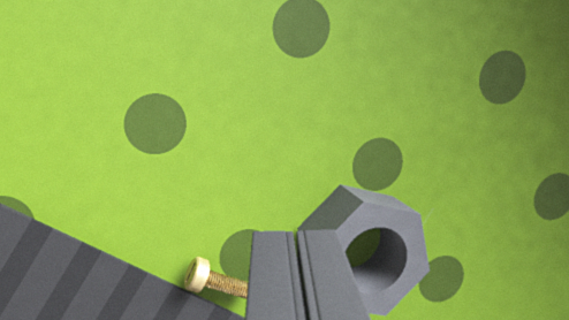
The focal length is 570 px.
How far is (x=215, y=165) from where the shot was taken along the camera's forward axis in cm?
19.4

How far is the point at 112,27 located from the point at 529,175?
169 mm

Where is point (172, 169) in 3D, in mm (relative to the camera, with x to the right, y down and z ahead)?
(-38, 3, 190)

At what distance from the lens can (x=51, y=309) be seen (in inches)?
7.37

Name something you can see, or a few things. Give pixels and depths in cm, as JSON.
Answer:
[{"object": "nut", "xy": [392, 251], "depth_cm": 21.2}, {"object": "bolt", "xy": [212, 279], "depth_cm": 19.6}]

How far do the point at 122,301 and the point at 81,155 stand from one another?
0.052 m

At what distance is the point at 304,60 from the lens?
0.195 m

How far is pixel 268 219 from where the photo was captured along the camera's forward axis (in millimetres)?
205

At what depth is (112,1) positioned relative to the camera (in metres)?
0.172

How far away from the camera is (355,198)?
0.645 feet

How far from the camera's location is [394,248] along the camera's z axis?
21.1cm

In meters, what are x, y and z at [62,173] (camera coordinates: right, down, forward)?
(-0.071, 0.004, 0.180)

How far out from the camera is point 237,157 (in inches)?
7.72
